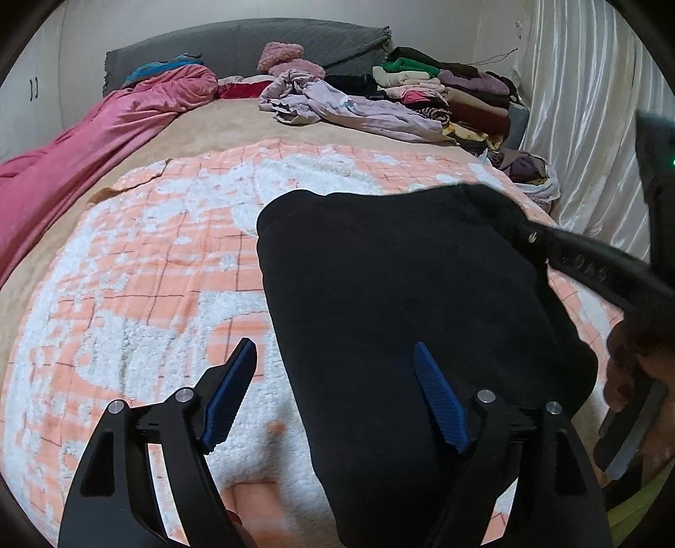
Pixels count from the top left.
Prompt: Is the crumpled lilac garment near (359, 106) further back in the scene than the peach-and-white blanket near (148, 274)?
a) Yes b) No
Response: a)

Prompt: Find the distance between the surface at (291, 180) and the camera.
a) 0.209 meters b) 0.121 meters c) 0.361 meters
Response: c)

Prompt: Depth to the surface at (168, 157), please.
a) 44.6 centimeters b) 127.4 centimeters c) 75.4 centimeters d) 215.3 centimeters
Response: a)

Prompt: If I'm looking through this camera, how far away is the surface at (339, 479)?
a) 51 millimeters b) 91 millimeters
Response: b)

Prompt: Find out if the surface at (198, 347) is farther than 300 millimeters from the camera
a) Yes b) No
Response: b)

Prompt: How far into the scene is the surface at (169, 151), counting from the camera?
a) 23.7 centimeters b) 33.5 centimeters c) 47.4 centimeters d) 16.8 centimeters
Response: c)

